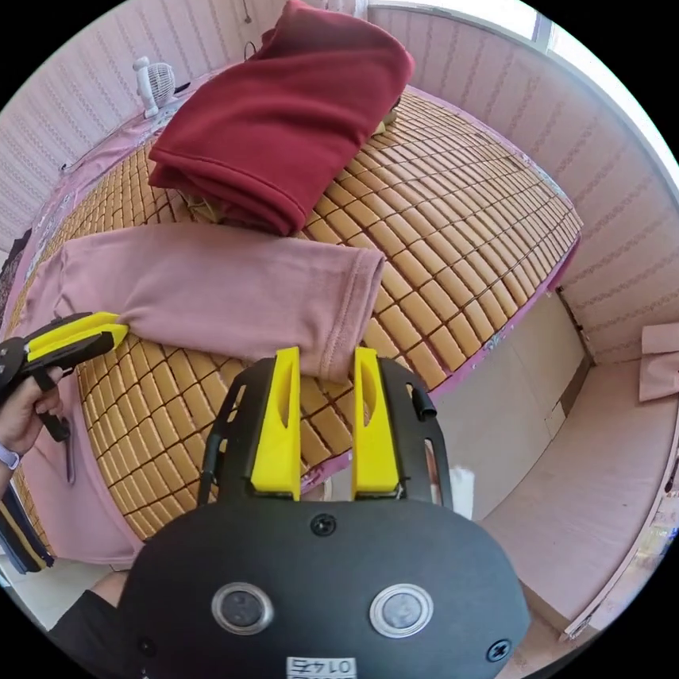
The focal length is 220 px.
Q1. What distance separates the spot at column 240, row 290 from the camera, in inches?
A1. approximately 9 inches

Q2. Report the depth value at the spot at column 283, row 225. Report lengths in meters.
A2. approximately 0.21 meters

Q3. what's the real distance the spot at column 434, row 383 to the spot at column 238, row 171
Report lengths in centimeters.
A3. approximately 29 centimeters

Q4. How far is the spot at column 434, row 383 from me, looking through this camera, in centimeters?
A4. approximately 20 centimeters

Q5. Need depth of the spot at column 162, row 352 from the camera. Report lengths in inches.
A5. approximately 9 inches

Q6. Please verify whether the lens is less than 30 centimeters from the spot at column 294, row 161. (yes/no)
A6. yes

